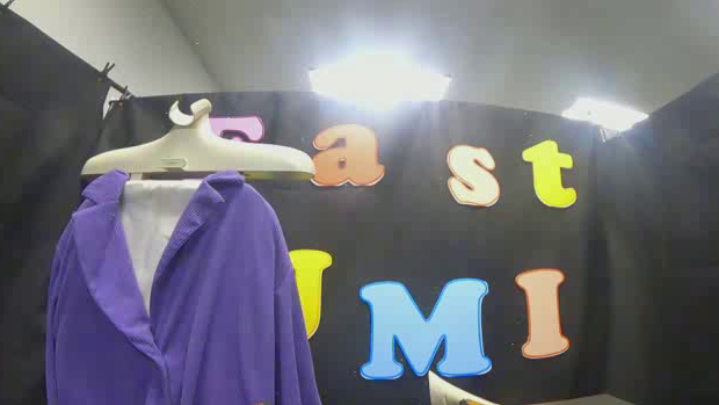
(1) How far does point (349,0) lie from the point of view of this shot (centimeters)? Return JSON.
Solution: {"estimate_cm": 231.0}
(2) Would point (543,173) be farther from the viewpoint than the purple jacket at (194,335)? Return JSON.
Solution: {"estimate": true}
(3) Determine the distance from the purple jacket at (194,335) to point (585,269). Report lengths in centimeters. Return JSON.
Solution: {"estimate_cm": 109.8}
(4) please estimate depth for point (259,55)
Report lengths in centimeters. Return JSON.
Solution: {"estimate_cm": 297.4}
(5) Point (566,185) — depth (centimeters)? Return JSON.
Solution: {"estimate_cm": 113.5}
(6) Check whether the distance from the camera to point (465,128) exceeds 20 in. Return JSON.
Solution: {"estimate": true}
